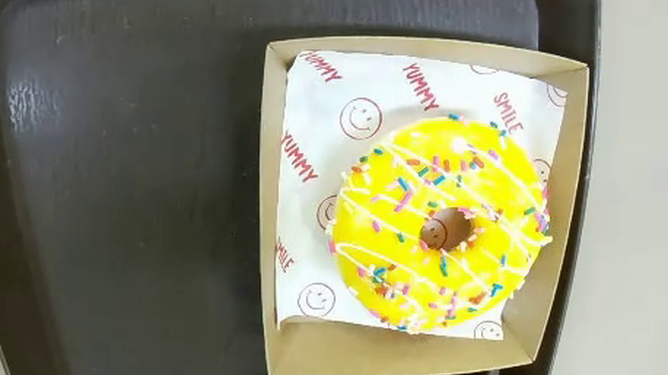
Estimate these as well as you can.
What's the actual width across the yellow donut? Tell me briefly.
About 3.8 inches, judging by the image.
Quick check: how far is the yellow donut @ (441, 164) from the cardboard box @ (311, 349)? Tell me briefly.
Approximately 4.1 inches.
